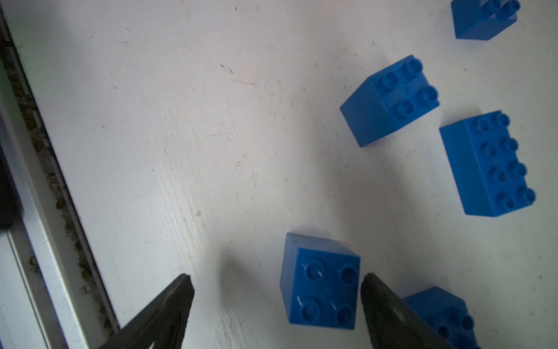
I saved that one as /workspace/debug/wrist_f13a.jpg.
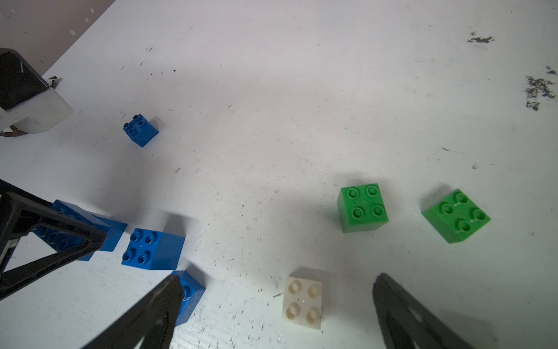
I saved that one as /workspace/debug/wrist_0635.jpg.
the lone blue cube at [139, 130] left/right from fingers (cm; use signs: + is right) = -19.5
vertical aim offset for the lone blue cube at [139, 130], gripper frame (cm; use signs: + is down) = -1.4
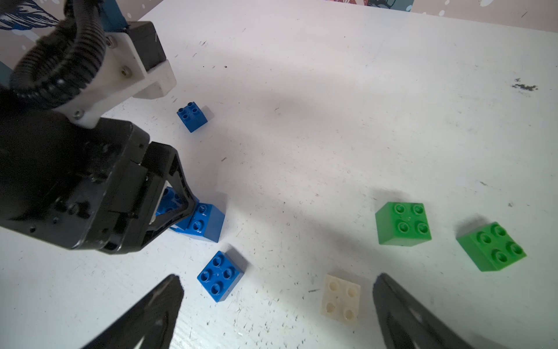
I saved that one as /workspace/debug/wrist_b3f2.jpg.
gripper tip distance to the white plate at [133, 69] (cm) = 16.5
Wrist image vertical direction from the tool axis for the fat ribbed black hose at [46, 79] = up
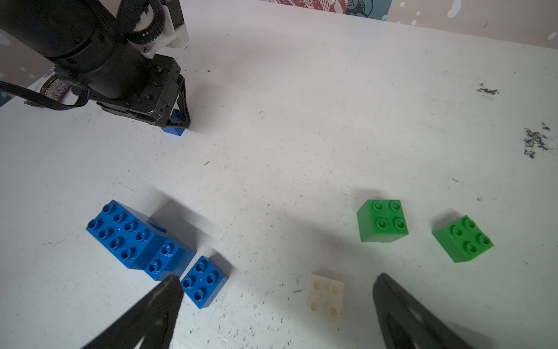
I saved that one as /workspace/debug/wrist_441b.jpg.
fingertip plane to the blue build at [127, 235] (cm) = 7.1
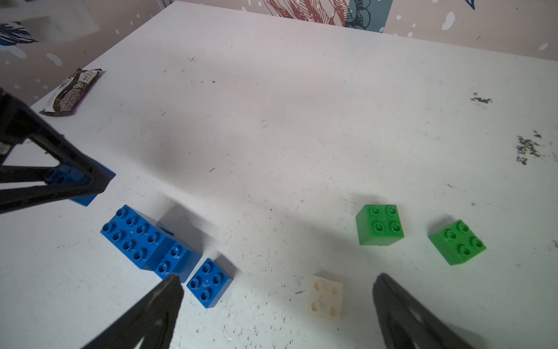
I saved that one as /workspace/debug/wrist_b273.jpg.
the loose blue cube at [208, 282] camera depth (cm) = 20.0
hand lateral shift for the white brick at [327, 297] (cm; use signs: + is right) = +4.6
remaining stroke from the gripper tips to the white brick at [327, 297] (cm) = 5.4
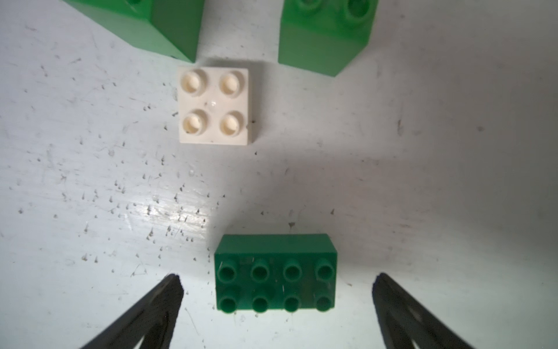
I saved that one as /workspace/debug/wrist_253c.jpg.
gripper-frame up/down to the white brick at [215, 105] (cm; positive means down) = -7.3
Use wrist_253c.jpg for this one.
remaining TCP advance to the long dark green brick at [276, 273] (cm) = 0.6
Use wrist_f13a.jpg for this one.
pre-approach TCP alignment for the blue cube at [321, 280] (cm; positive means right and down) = [+2.0, -0.5]
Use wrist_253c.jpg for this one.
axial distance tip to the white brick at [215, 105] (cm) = 2.9
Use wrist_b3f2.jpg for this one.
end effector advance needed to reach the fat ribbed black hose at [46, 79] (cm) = 2.4
